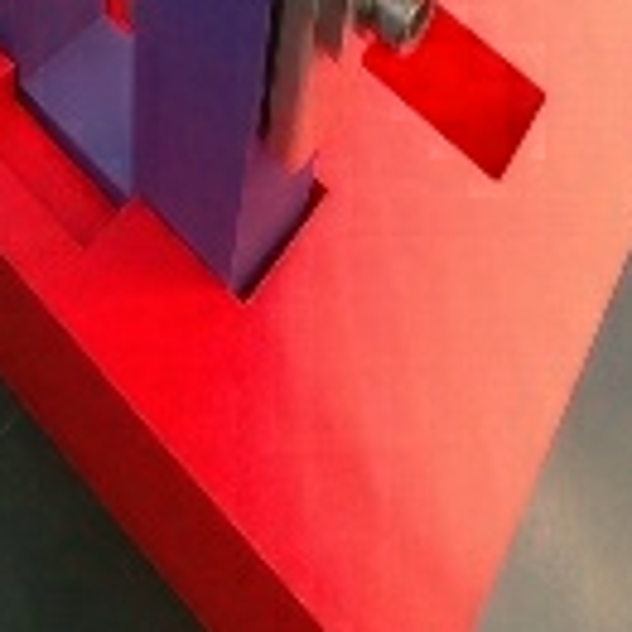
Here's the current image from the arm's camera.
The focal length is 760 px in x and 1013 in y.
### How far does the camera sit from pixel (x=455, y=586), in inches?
Pixel (x=455, y=586) is at a depth of 6.0 inches.

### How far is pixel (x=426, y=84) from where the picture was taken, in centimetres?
From the viewpoint of this photo, pixel (x=426, y=84) is 23.9 centimetres away.

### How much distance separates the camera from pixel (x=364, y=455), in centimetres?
The distance between the lens and pixel (x=364, y=455) is 15.9 centimetres.

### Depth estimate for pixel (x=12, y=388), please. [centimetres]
Pixel (x=12, y=388) appears at a camera distance of 19.2 centimetres.

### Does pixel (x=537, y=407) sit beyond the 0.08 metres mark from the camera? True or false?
true

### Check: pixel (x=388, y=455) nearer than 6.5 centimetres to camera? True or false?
false

